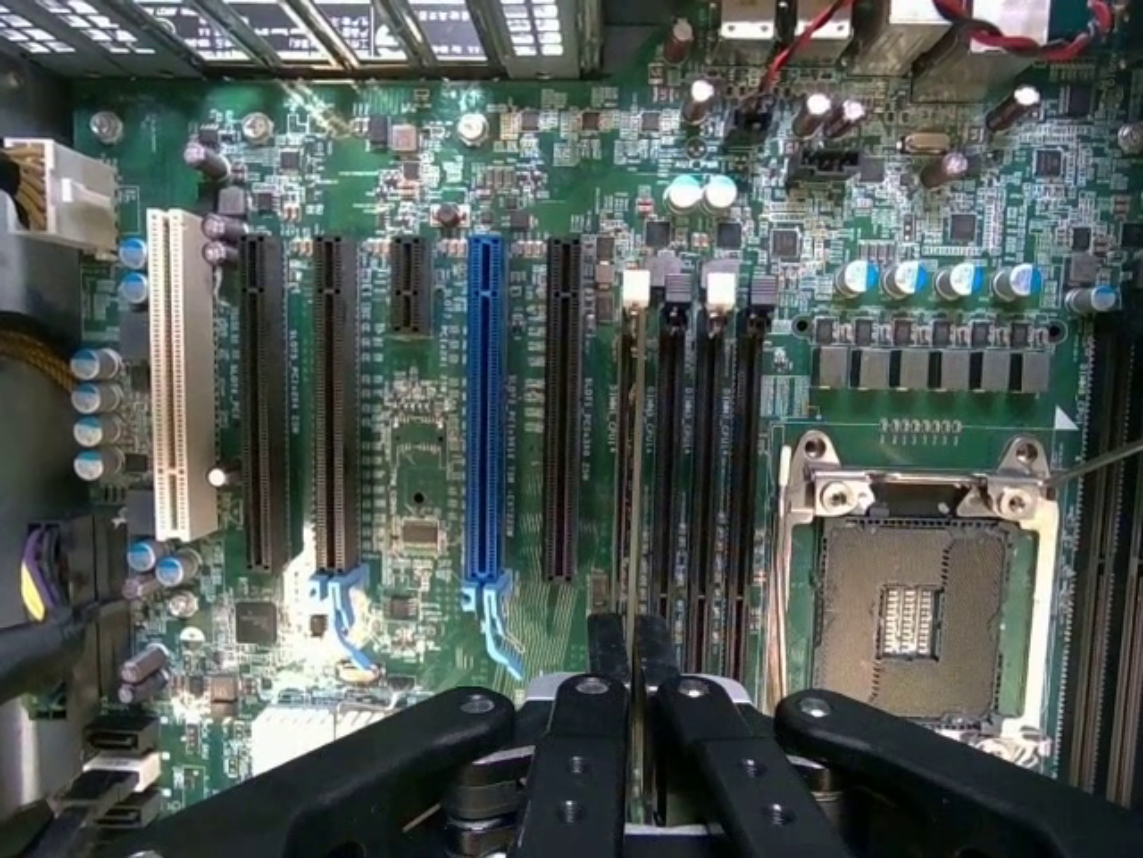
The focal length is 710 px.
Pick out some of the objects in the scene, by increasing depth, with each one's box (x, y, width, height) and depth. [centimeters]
- white plastic connector: [795, 0, 59, 61]; 16.4 cm
- white plastic connector: [705, 272, 33, 43]; 16.8 cm
- white plastic connector: [622, 270, 28, 41]; 16.8 cm
- white plastic connector: [4, 138, 114, 118]; 17.2 cm
- white plastic connector: [146, 209, 72, 333]; 17.8 cm
- green motherboard: [75, 39, 1064, 771]; 18.1 cm
- white plastic connector: [250, 704, 136, 72]; 19.4 cm
- white plastic connector: [82, 751, 79, 41]; 19.8 cm

